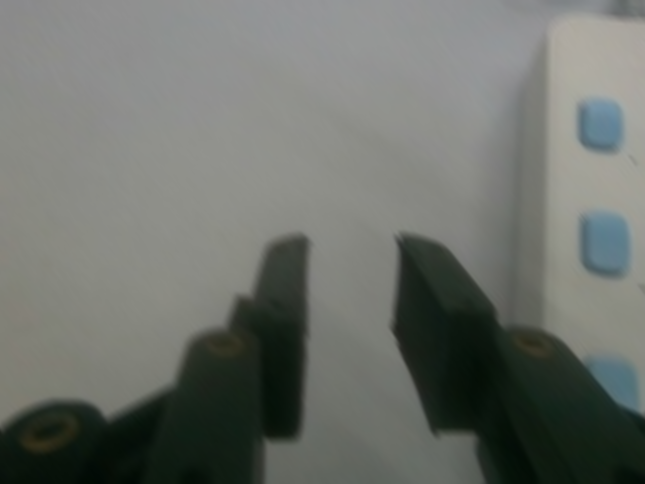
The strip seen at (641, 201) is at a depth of 13.4 centimetres.
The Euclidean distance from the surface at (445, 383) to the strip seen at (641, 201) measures 10.1 centimetres.
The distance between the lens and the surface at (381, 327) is 15.2 centimetres.
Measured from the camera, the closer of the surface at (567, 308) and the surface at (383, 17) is the surface at (567, 308).
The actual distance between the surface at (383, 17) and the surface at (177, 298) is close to 15.6 centimetres.
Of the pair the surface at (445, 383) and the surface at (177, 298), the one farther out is the surface at (177, 298).
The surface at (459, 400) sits 7.7 centimetres from the camera.
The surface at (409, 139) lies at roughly 18.1 centimetres from the camera.
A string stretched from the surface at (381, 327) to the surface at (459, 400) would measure 7.6 centimetres.
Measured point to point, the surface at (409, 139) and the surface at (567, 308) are 8.9 centimetres apart.
